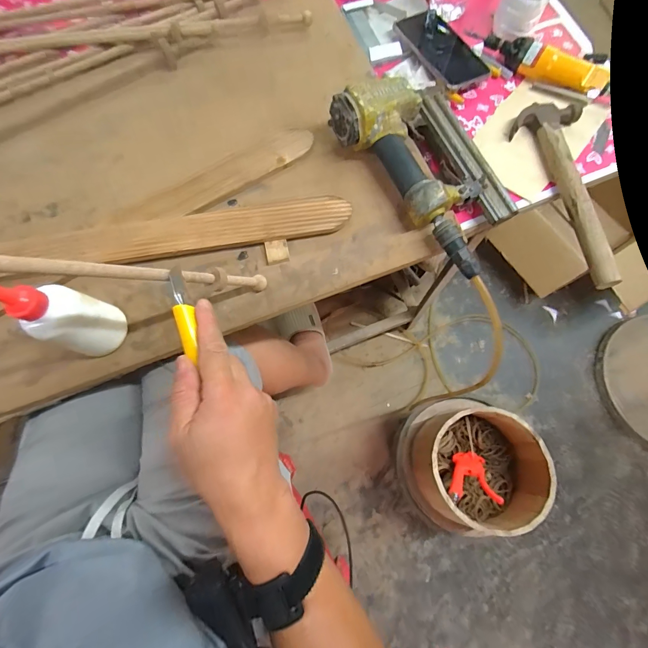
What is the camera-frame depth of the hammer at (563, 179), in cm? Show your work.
Edge pixels: (555, 104), (595, 286)
True size parallel to the image plane ≈ 24.7 cm
Size in pixels = sqrt((595 - 555)^2 + (286 - 104)^2) = 186 px
Focal length ≈ 340 px
Depth = focal length * true size / size in pixels = 340 * 24.7 / 186 = 45.2 cm
